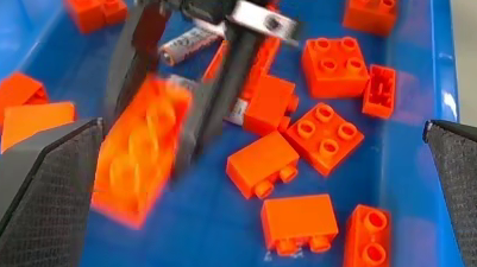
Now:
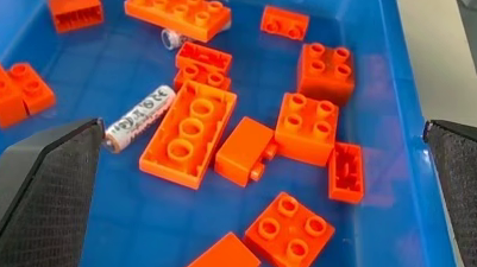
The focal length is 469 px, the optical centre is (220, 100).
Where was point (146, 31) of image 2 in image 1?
out of view
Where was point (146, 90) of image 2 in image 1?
hidden
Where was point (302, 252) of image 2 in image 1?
[333, 149]
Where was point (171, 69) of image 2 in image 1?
out of view
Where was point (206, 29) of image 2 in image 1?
out of view
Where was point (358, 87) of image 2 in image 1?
[400, 18]
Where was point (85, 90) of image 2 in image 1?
hidden
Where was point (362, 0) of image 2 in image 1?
out of view
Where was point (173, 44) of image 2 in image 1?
out of view
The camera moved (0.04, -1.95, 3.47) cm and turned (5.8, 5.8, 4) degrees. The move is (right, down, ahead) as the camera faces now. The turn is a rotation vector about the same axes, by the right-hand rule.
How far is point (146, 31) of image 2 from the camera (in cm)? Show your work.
In image 1: out of view, so can't triangulate
Estimated depth ~ 30.2 cm
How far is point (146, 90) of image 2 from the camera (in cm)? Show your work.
In image 1: hidden, so can't triangulate
Estimated depth ~ 26.7 cm
